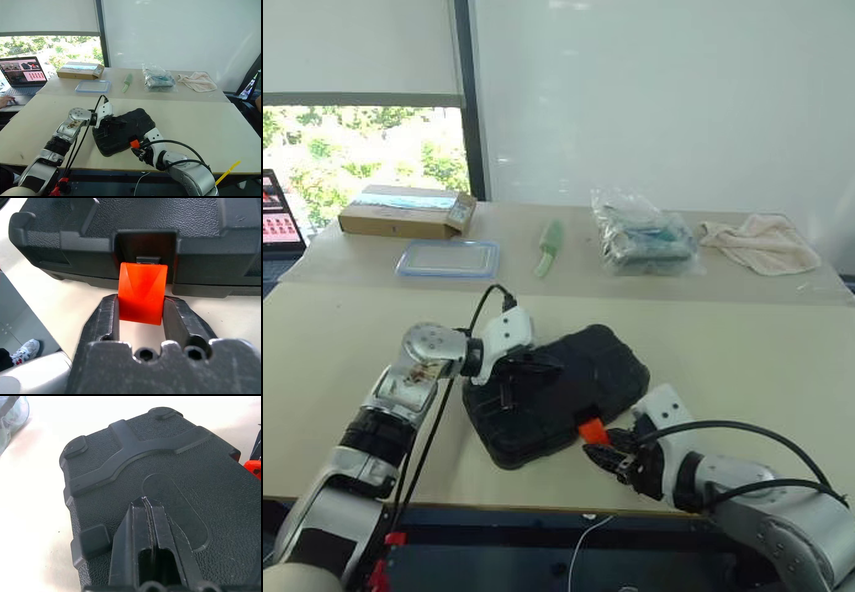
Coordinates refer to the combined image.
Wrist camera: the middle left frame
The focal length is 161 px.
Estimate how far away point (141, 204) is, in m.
0.107
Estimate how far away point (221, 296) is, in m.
0.118
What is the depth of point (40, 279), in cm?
17.8
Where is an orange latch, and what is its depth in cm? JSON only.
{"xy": [143, 293], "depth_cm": 10.2}
